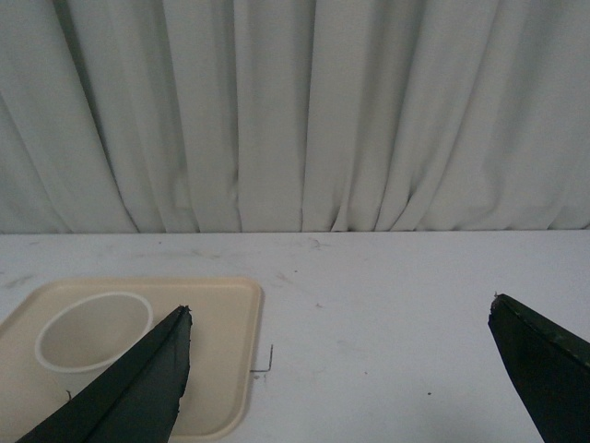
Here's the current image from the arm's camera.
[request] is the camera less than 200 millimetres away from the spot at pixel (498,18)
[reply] No.
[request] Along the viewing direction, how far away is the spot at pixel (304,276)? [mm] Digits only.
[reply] 530
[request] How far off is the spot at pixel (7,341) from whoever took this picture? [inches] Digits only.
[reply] 16.7
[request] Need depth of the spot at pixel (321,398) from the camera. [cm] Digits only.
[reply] 36.5
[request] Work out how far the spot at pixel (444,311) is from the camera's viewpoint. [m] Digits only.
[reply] 0.469
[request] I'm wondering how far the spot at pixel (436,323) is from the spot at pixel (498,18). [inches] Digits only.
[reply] 14.6
